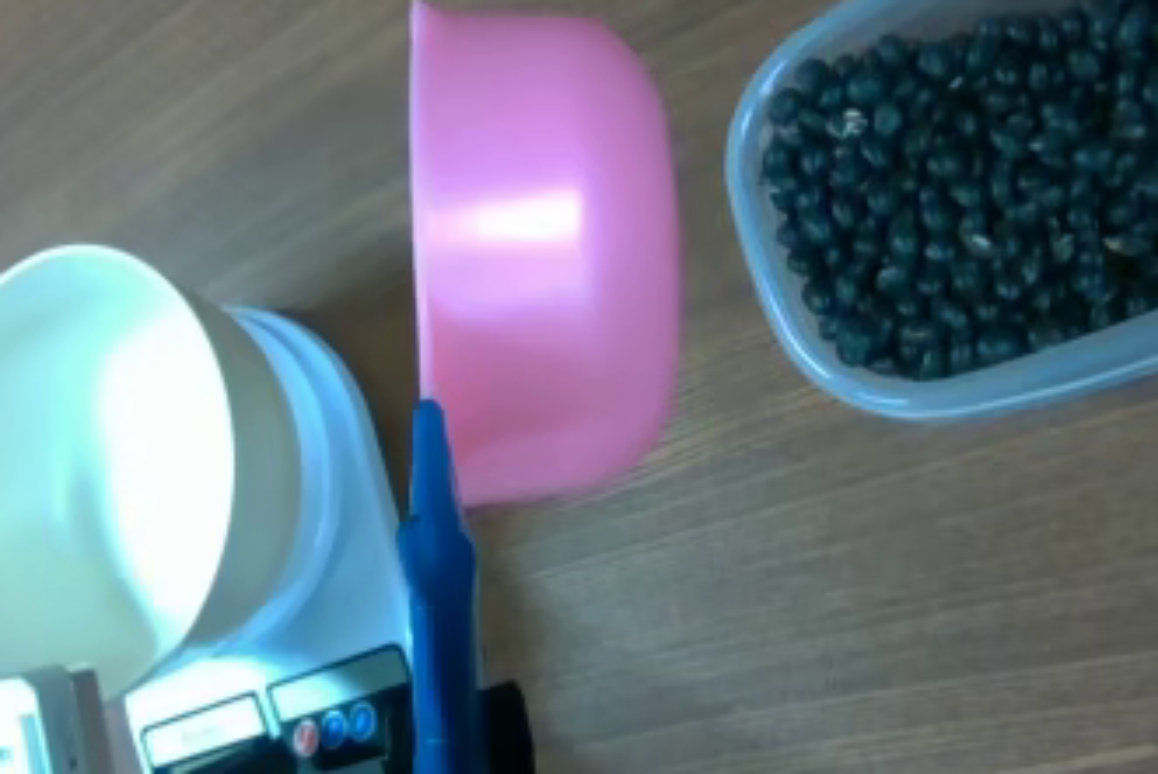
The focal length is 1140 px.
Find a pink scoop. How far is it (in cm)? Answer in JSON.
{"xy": [540, 127], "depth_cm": 13.9}
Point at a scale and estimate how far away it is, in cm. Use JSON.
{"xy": [306, 681], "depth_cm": 44.3}
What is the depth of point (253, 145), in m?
0.506
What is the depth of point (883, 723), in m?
0.359
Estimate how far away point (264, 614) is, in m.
0.432
